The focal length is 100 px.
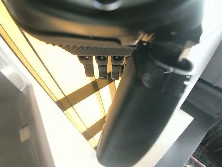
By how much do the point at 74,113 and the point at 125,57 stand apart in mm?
862

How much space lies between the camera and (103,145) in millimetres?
80

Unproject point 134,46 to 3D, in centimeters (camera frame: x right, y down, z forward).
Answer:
(1.1, -2.4, 6.1)

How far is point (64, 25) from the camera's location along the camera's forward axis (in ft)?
0.164

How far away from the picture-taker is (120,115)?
0.209 ft

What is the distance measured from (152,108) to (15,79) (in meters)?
0.510

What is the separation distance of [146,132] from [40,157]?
284mm

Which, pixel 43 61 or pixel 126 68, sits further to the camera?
pixel 43 61

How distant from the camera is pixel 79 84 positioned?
30.22 inches

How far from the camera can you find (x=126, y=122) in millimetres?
64

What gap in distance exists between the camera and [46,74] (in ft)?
1.884

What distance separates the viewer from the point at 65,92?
73.5 cm

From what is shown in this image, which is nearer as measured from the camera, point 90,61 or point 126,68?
point 126,68

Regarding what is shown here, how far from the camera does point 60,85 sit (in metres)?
0.671

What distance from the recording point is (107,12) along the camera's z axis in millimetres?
44

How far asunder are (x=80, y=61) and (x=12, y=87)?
43.5 cm

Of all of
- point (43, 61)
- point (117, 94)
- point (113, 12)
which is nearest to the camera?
point (113, 12)

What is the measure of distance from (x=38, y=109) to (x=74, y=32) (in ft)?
1.247

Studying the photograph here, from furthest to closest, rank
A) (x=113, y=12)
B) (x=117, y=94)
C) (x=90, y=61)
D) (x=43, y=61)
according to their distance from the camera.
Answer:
(x=43, y=61) → (x=90, y=61) → (x=117, y=94) → (x=113, y=12)

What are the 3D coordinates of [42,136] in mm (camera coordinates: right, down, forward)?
(-188, 122, 277)

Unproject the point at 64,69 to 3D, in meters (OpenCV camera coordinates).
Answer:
(-0.303, -0.114, 0.622)

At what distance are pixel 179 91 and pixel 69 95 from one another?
83.1cm
